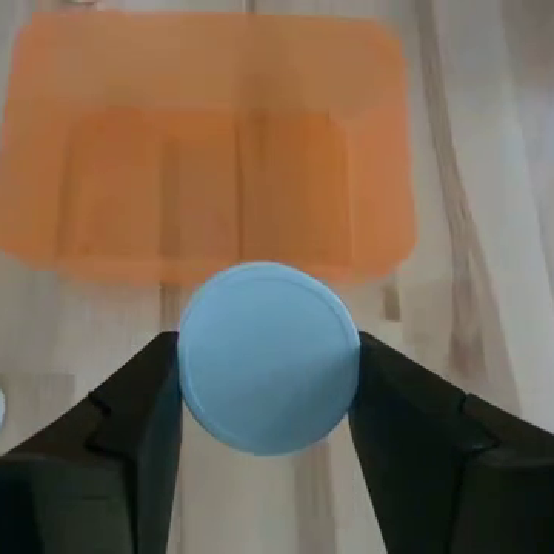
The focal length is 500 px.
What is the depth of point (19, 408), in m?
0.26
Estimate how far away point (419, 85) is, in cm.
31.6
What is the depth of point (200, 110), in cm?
30.3
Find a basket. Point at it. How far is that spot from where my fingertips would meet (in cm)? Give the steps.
Where the fingertips would meet: at (275, 362), depth ≈ 10.9 cm
Basket: at (197, 154), depth ≈ 29.6 cm
Forward = object depth − fingertip depth = 29.6 − 10.9 = 18.7 cm
Right of the fingertips ≈ -2.8 cm
Down from the fingertips ≈ -9.1 cm
Total distance = √(forward² + right² + down²) = √(18.7² + (-2.8)² + (-9.1)²) = 21.0 cm
